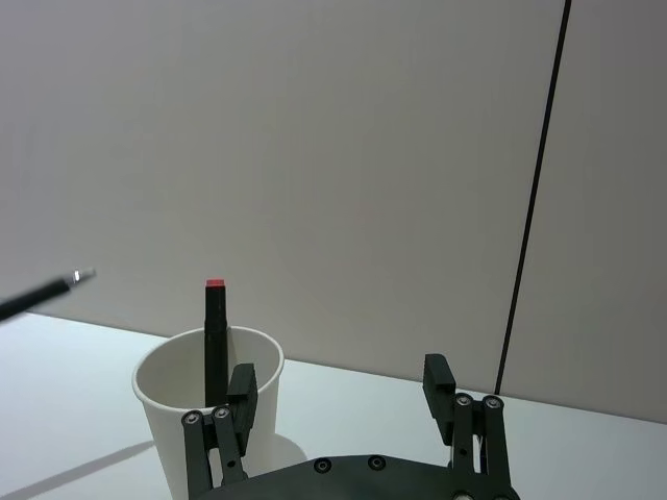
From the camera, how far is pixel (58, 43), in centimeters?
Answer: 39.7
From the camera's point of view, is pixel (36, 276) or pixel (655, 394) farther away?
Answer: pixel (36, 276)
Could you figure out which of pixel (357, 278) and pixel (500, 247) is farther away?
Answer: pixel (357, 278)
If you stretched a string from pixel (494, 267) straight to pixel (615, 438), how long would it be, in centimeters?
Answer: 16.8
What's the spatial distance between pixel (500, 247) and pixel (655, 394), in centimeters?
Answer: 18.8
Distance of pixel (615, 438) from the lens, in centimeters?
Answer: 33.2
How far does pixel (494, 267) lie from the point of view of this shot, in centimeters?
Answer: 35.2
